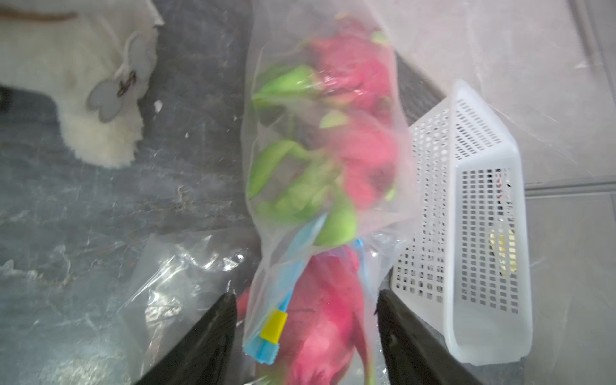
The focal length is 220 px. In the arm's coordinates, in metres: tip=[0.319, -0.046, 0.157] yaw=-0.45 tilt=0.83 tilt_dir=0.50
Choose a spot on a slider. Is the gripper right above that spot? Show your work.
Slider: pixel (273, 324)
Going straight down, the gripper lands at: (307, 305)
Error right in the image ≈ -0.006 m
Error up in the image ≈ -0.014 m
Image right, in the arm's axes = (cos(yaw), sin(yaw)) = (cos(-0.45), sin(-0.45)) = (0.900, -0.435)
Image up, in the arm's axes = (-sin(yaw), cos(yaw)) = (0.435, 0.900)
Move = error right * image right + error up * image up = -0.006 * (0.900, -0.435) + (-0.014) * (0.435, 0.900) = (-0.011, -0.010) m
New position = tip + move = (0.319, -0.046) + (-0.011, -0.010) = (0.308, -0.056) m
Distance to move = sqrt((-0.011)^2 + (-0.010)^2) = 0.015 m
Lined up (within 0.02 m)? 0.015 < 0.02, so yes
